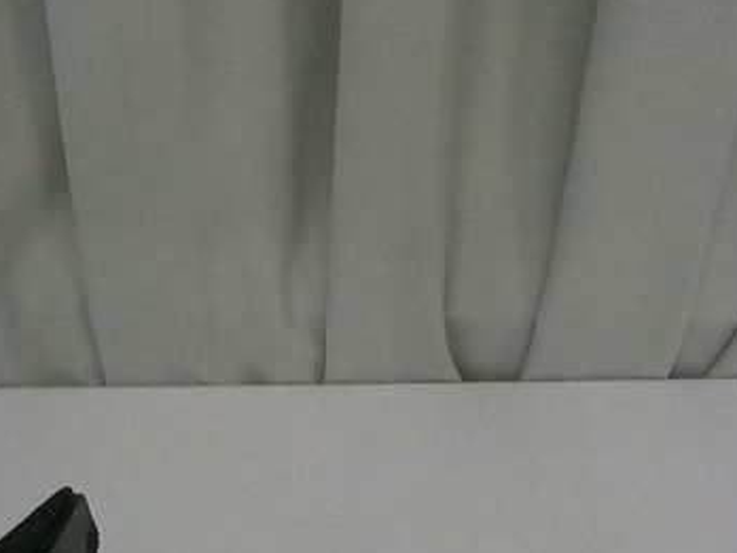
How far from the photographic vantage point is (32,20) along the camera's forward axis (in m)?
0.411

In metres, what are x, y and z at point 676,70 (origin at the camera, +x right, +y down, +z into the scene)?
(0.149, -0.100, 0.420)

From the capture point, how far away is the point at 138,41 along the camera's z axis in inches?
15.76

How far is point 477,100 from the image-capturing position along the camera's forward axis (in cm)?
43.8

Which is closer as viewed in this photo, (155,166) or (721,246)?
(155,166)

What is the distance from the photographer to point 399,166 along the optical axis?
442 mm

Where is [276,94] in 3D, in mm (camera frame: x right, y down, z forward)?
(-47, -92, 428)

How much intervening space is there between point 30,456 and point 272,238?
18.8cm

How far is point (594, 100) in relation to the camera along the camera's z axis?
0.429 m

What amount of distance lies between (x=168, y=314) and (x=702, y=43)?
1.055ft

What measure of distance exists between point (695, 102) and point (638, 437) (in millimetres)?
195

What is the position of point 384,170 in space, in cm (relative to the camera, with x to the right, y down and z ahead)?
(0.8, -5.5, 44.3)

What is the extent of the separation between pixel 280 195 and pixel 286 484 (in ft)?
0.519

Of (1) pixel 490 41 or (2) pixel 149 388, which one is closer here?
(1) pixel 490 41

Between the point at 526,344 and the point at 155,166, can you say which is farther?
the point at 526,344

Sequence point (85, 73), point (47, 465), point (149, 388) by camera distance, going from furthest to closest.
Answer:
1. point (149, 388)
2. point (47, 465)
3. point (85, 73)

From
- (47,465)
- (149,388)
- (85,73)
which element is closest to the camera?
(85,73)

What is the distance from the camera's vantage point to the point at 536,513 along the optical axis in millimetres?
447

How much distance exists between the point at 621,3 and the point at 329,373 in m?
0.270

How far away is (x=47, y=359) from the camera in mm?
523

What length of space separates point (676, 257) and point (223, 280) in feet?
0.845

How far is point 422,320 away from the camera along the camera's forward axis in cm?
50.7

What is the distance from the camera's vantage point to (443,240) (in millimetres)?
473
